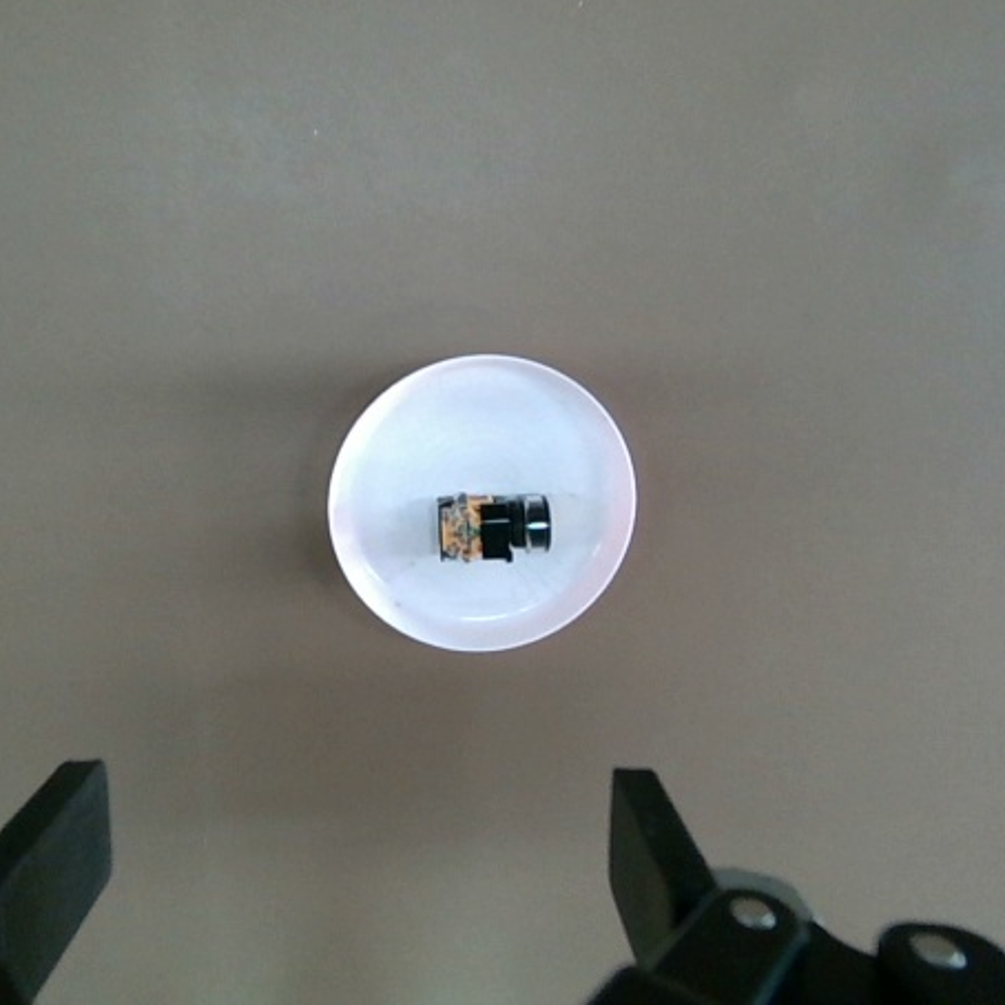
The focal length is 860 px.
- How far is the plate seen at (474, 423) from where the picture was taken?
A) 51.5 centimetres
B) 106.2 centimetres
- A)
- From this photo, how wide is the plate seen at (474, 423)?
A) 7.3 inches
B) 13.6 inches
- A)
